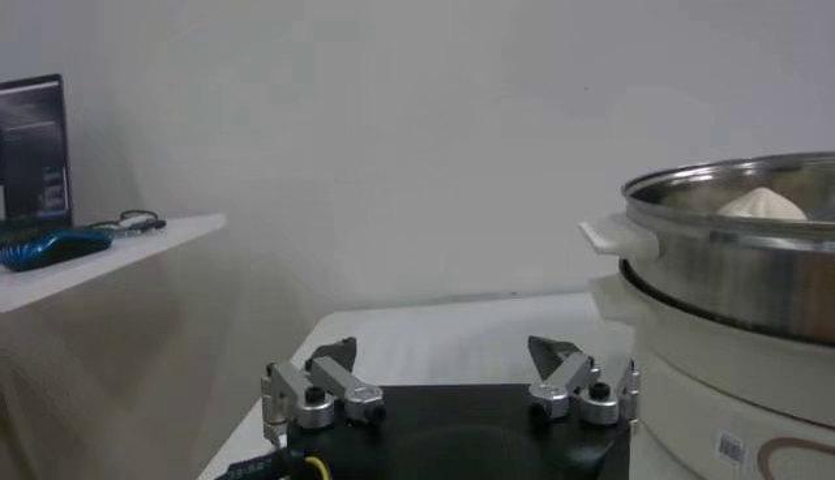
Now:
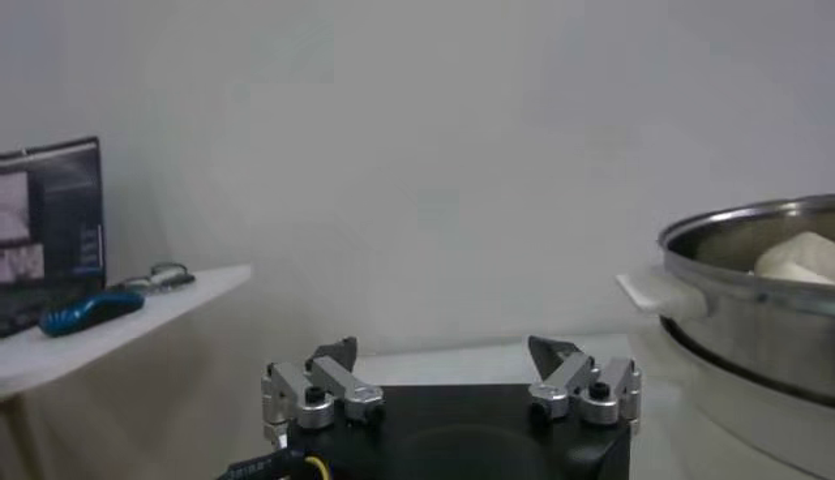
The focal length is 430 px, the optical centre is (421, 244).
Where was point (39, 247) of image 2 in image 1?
[1, 188]
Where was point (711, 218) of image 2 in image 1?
[673, 175]
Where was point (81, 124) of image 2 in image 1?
[41, 61]
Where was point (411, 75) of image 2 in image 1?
[392, 24]
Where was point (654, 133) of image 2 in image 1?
[631, 95]
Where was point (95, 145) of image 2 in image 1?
[58, 84]
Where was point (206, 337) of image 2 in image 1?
[179, 288]
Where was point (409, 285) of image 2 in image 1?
[384, 240]
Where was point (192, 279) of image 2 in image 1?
[162, 225]
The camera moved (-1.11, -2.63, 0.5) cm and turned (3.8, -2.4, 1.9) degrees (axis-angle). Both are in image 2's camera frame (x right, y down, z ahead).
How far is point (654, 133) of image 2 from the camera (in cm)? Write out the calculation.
In image 1: (631, 95)
Lens distortion: small
With the camera's turn undone = (631, 95) rotated by (-3.8, 2.4, -1.9) degrees = (644, 116)
Shift in y = 116 − 133 = -17 px
Pixels from centre = 116 − 244 = -128 px
Depth = (focal length × move down − pixels from centre × move ahead) ÷ shift = (430 × (-2.63) − (-128) × 0.5) ÷ (-17) = (-1130.9 − (-64)) ÷ (-17) = -1066.9 ÷ (-17) = 62.8 cm
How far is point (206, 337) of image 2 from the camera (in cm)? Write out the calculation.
In image 1: (179, 288)
Lens distortion: small
With the camera's turn undone = (179, 288) rotated by (-3.8, 2.4, -1.9) degrees = (202, 323)
Shift in y = 323 − 337 = -14 px
Pixels from centre = 323 − 244 = 79 px
Depth = (focal length × move down − pixels from centre × move ahead) ÷ shift = (430 × (-2.63) − 79 × 0.5) ÷ (-14) = (-1130.9 − 39.5) ÷ (-14) = -1170.4 ÷ (-14) = 83.6 cm
